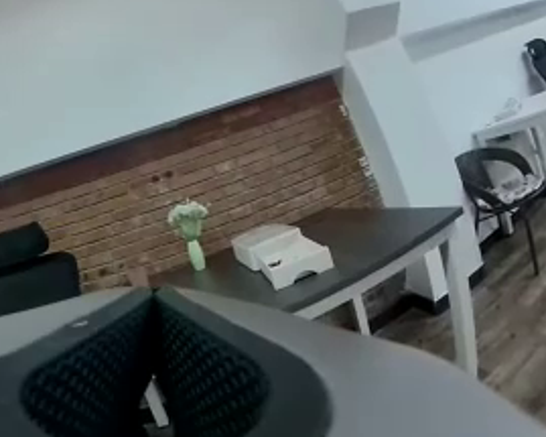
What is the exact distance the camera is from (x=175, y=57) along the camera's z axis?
50.09 inches

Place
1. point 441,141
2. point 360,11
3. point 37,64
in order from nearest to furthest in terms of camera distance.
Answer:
point 37,64 → point 360,11 → point 441,141

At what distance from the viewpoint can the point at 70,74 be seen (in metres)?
1.10

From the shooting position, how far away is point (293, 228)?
3.778 feet

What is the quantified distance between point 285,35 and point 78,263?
1572 millimetres

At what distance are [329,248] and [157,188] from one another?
0.84m

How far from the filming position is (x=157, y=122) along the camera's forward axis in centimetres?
126.7

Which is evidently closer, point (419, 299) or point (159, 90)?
point (159, 90)

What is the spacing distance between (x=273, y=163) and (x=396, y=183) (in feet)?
2.16

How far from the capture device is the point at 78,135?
114.3 cm

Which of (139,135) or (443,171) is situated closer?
(139,135)

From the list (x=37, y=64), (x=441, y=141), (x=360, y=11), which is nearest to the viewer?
(x=37, y=64)

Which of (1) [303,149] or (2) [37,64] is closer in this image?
(2) [37,64]

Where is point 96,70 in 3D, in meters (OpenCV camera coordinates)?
(-0.797, -0.680, 1.144)

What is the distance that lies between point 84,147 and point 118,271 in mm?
624

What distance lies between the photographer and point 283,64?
57.28 inches

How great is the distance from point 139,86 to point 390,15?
1410 mm

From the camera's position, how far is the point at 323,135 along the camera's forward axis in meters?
1.69

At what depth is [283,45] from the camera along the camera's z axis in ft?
4.76

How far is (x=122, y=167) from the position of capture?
1.34 meters

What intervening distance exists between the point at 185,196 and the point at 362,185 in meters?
0.97

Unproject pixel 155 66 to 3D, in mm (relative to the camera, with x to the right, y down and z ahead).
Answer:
(-524, -710, 1241)

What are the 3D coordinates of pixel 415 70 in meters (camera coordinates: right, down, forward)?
(0.856, -0.781, 1.665)
